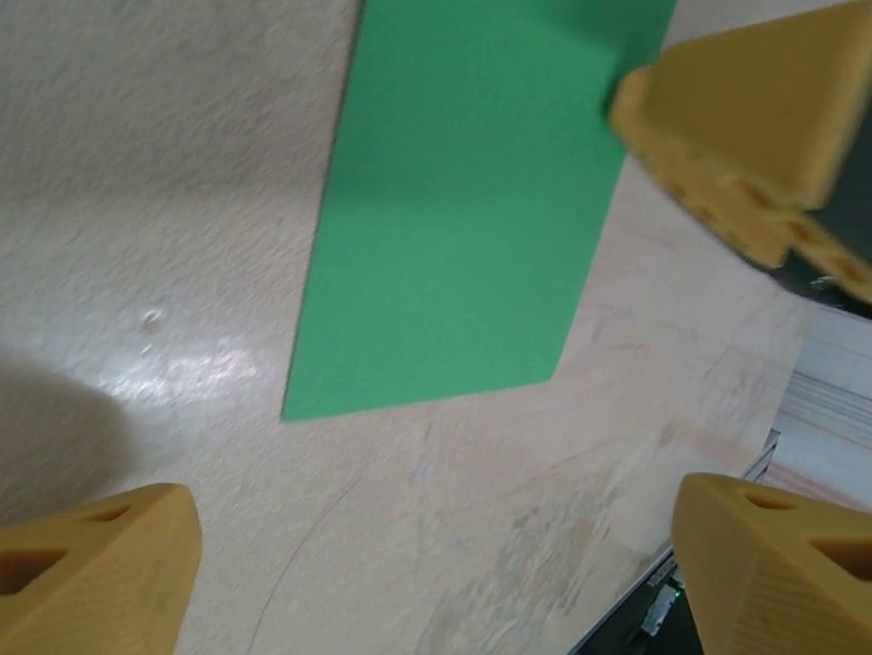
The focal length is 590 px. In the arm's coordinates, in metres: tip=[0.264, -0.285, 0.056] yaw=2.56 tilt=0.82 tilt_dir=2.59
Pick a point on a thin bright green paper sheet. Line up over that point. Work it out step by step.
Thin bright green paper sheet: pixel (477, 165)
Where the gripper would land: (285, 400)
Error right in the image ≈ 0.054 m
Error up in the image ≈ 0.039 m
Image right, in the arm's axes = (cos(yaw), sin(yaw)) = (cos(2.56), sin(2.56)) = (-0.836, 0.549)
Image up, in the arm's axes = (-sin(yaw), cos(yaw)) = (-0.549, -0.836)
Move = error right × image right + error up × image up = 0.054 × (-0.836, 0.549) + 0.039 × (-0.549, -0.836) = (-0.067, -0.003) m
New position = tip + move = (0.264, -0.285) + (-0.067, -0.003) = (0.197, -0.288) m
Length of the move = √((-0.067)² + (-0.003)²) = 0.067 m
Lined up before moving (within 0.02 m)? 0.067 ≥ 0.02, so no
